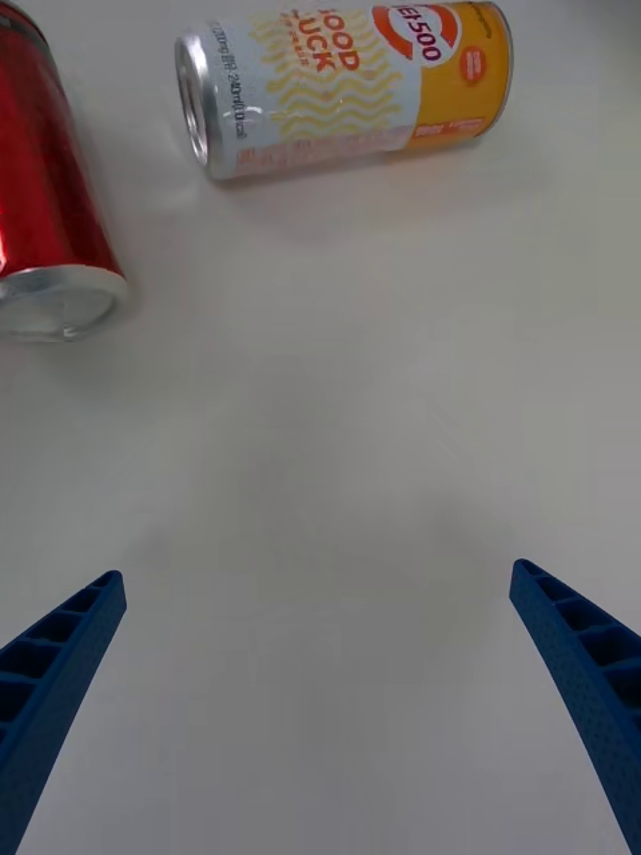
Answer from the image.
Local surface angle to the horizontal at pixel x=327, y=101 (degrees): 49
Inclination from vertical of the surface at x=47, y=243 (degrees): 73
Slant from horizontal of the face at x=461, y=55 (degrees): 22
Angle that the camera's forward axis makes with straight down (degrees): 16
